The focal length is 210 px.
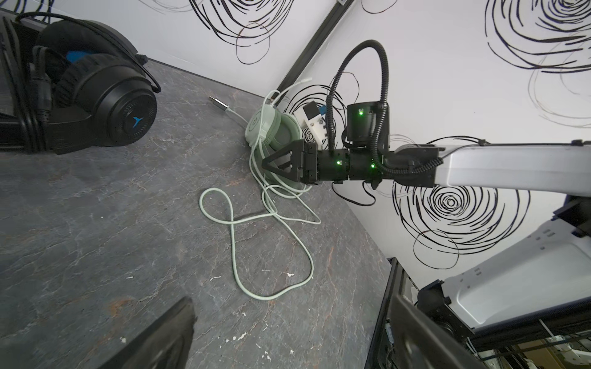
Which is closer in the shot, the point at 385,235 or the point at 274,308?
the point at 274,308

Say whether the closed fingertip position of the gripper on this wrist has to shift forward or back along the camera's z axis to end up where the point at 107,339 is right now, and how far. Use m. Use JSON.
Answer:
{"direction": "forward", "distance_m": 0.086}

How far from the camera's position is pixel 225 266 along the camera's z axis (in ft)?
0.954

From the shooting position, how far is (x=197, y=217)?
1.004ft

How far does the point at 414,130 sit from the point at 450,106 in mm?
102

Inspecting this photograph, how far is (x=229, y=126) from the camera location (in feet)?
1.667

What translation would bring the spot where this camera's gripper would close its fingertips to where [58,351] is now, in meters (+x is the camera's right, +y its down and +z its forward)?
(-0.182, 0.068, 0.066)

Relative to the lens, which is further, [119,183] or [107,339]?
[119,183]

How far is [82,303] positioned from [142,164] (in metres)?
0.173

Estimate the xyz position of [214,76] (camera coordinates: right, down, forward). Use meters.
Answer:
(-0.240, -0.315, 0.624)

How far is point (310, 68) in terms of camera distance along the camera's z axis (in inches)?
31.24

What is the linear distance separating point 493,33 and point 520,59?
3.48 inches

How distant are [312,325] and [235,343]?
0.448 feet

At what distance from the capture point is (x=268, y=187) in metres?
0.456

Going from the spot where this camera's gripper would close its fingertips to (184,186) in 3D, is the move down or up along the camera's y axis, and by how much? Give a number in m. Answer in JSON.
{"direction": "up", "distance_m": 0.052}

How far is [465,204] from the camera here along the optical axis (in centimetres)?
59.6

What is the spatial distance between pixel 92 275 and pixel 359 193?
71.0 centimetres

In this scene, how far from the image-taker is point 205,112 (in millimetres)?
474

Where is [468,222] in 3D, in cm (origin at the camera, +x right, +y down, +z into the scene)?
(50.7, 9.5, 59.8)

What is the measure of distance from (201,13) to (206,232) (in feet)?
1.608

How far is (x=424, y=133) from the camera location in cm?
62.5

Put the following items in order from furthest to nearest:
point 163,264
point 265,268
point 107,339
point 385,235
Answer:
point 385,235, point 265,268, point 163,264, point 107,339

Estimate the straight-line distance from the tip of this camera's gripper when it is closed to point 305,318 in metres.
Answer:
0.275

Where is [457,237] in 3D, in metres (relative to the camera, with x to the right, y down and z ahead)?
(0.492, 0.140, 0.616)

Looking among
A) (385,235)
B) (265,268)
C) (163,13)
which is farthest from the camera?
(385,235)

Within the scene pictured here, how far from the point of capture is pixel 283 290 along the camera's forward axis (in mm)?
328

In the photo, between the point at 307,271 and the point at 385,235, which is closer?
the point at 307,271
